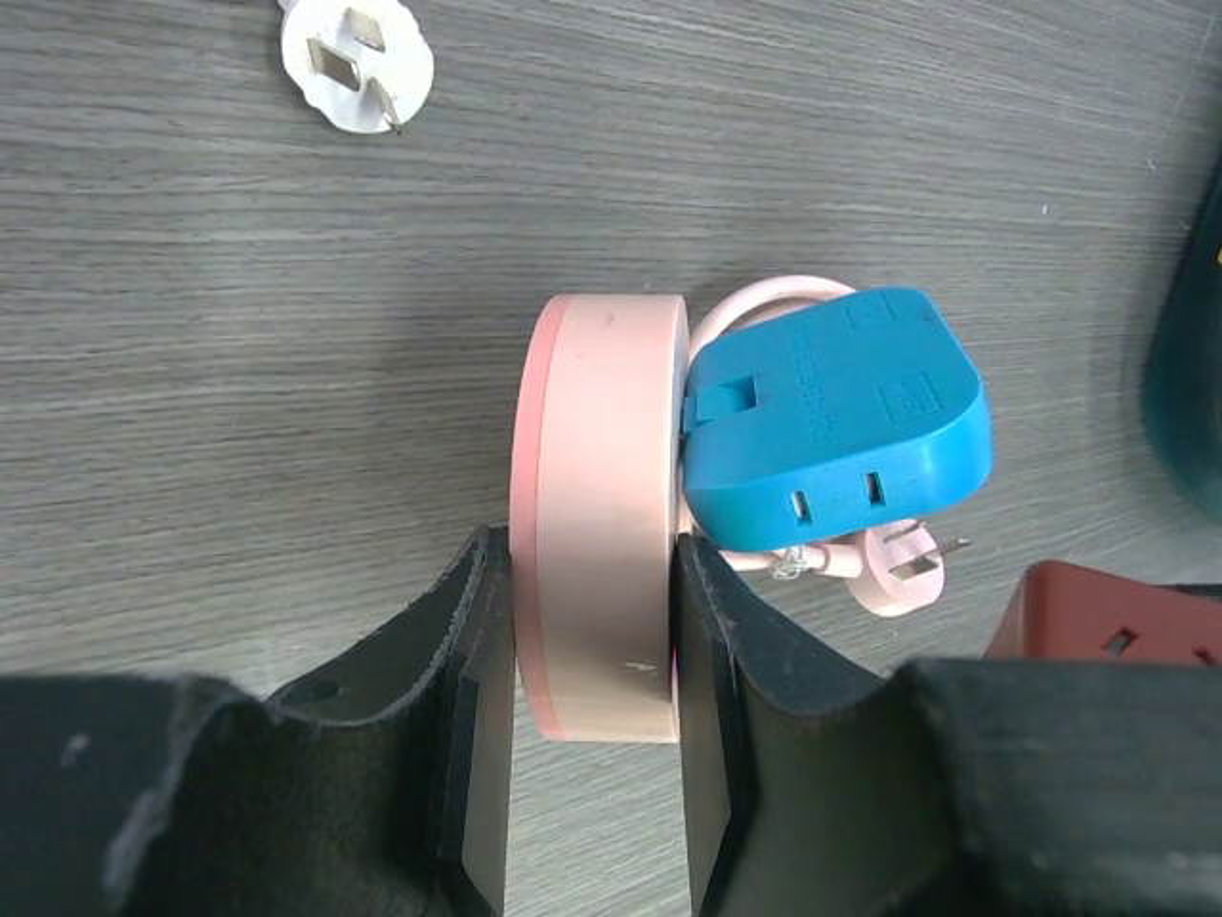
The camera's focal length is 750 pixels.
<question>Looking at the gripper camera image, is the pink socket wider than 1.7 centimetres?</question>
<answer>yes</answer>
<question>Given that the pink socket won't move, must the blue adapter go left or right to reach it?</question>
<answer>left</answer>
